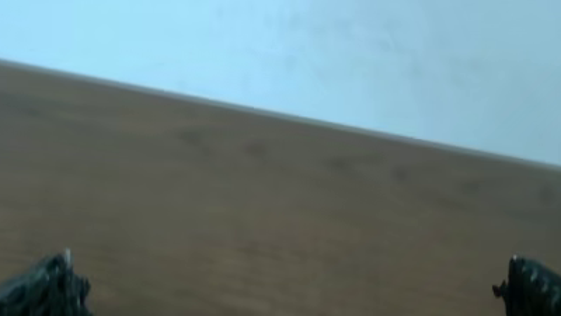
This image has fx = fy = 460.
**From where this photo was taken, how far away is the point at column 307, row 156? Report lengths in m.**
approximately 0.614 meters

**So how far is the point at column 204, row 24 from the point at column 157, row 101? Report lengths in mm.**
approximately 125 millimeters

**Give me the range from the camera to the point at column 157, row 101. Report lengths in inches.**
approximately 25.1 inches

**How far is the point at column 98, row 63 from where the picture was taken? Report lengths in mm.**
approximately 637 millimeters

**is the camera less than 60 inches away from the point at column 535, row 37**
yes

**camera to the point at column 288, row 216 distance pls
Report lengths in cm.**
approximately 51.1 centimeters

